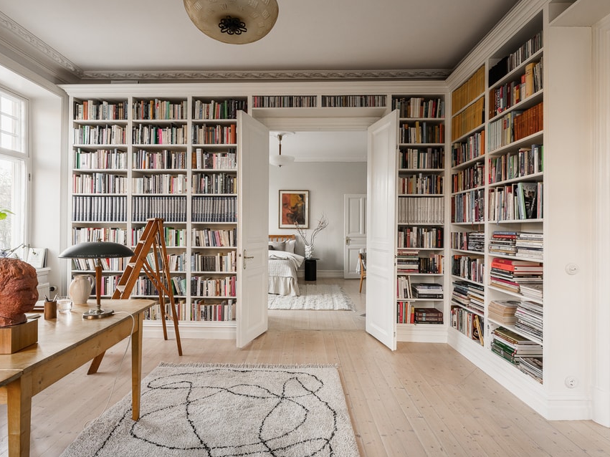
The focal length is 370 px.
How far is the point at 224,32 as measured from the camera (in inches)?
73.3

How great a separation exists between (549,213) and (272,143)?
5.92 meters

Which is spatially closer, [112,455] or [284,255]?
[112,455]

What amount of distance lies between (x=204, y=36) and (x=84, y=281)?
8.05ft

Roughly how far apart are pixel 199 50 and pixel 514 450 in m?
4.11

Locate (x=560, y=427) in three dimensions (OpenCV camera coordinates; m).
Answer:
(1.60, 1.25, 2.34)

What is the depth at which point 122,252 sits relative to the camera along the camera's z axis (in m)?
2.08

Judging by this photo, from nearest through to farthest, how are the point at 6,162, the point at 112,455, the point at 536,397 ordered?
the point at 112,455 < the point at 536,397 < the point at 6,162

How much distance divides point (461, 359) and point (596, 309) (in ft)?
4.65

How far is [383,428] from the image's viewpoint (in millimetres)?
2285

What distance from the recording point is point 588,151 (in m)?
2.45

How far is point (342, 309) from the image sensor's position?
18.2 feet

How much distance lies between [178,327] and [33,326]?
264cm

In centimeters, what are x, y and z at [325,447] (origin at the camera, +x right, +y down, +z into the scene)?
(11, 120, 202)

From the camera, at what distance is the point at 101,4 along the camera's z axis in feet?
9.60

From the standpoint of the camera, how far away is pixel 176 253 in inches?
171

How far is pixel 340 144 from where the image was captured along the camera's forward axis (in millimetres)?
7522

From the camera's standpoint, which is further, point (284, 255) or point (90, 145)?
point (284, 255)

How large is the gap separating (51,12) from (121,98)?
116cm

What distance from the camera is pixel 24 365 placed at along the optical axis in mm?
1257

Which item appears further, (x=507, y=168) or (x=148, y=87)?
(x=148, y=87)

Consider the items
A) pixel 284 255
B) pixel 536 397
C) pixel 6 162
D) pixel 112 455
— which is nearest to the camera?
pixel 112 455

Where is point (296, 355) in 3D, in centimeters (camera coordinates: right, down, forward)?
(-9, 123, 356)
